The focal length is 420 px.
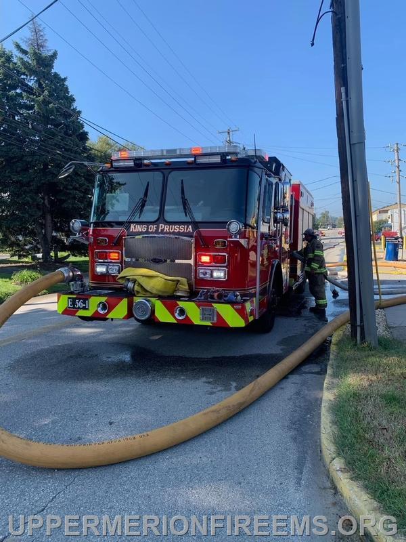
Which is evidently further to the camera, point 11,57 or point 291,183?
point 11,57

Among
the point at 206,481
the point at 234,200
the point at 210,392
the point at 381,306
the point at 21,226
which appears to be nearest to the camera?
the point at 206,481

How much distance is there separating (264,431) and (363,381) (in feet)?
4.15

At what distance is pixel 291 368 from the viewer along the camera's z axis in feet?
16.4

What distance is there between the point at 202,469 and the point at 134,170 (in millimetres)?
4076

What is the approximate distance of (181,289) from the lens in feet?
17.2

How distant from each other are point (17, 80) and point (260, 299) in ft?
54.6

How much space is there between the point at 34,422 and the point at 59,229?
1641 cm

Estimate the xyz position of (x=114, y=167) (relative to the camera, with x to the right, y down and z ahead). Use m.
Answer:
(-1.25, -1.47, 5.89)

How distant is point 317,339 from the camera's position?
6012mm

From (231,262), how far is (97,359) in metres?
2.26

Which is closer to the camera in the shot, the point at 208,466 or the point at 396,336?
the point at 208,466

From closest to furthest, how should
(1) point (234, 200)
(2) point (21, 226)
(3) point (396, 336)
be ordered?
(1) point (234, 200) → (3) point (396, 336) → (2) point (21, 226)

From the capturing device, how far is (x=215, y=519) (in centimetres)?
254

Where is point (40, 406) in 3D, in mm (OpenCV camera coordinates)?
(-1598, 1338, 4102)

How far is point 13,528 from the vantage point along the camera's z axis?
8.09 feet

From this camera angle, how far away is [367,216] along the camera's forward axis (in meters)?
5.52

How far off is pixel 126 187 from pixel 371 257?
3.42m

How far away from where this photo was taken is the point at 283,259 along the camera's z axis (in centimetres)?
784

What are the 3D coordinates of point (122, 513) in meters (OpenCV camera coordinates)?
(-0.50, 1.51, 2.60)

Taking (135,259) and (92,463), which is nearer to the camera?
(92,463)

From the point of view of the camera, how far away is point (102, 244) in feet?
19.0

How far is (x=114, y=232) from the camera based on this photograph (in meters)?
5.73
